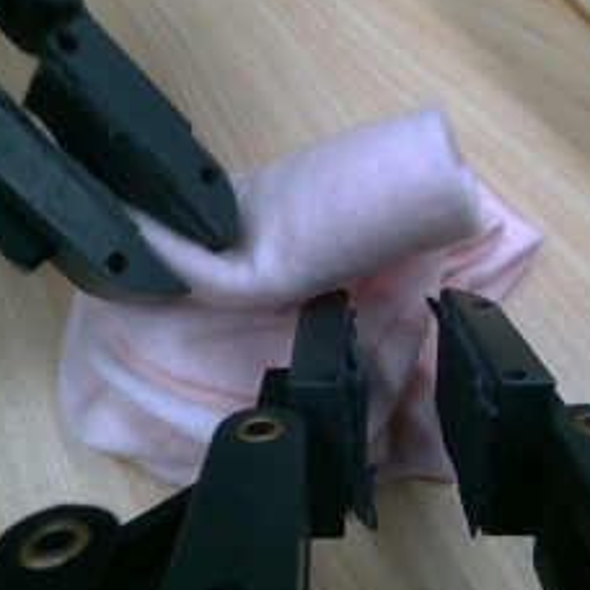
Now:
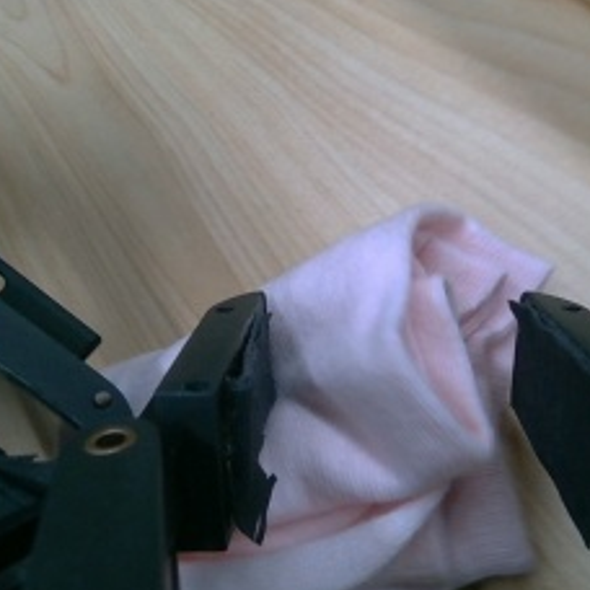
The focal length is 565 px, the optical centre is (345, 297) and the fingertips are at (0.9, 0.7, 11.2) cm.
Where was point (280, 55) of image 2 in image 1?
out of view
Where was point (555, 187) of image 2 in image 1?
[531, 169]
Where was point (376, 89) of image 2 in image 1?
[379, 48]
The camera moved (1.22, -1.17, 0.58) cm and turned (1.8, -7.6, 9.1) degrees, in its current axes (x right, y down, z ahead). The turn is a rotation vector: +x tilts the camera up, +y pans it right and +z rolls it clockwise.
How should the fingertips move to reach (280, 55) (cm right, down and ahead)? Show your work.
Match in image 1: out of view, so can't triangulate
Estimated depth ≈ 18.0 cm
Right of the camera = (x - centre x) * depth / focal length = (280 - 345) * 18.0 / 565 = -2.1 cm
Down from the camera = (y - centre y) * depth / focal length = (55 - 297) * 18.0 / 565 = -7.7 cm
From the fingertips = (right, down, depth) - fingertips = (-2.1, -7.7, 18.0) - (0.9, 0.7, 11.2) = (-3.0, -8.4, 6.8) cm
Is that point where the fingertips would close? no
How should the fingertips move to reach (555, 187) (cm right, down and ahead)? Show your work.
Match in image 1: (531, 169)
Lens distortion: small
Without the rotation = (531, 169) rotated by (-1.8, 7.6, -9.1) degrees = (593, 146)
Shift in y = 146 - 187 = -41 px
Pixels from centre = 146 - 297 = -151 px
Depth = (focal length * move down - pixels from centre * move ahead) / shift = (565 * (-1.17) - (-151) * 0.58) / (-41) = (-661.05 - (-87.58)) / (-41) = -573.47 / (-41) = 14.0 cm
Right of the camera = (x - centre x) * depth / focal length = (555 - 345) * 14.0 / 565 = 5.2 cm
Down from the camera = (y - centre y) * depth / focal length = (187 - 297) * 14.0 / 565 = -2.7 cm
From the fingertips = (right, down, depth) - fingertips = (5.2, -2.7, 14.0) - (0.9, 0.7, 11.2) = (4.3, -3.4, 2.8) cm
Is that point where the fingertips would close? no
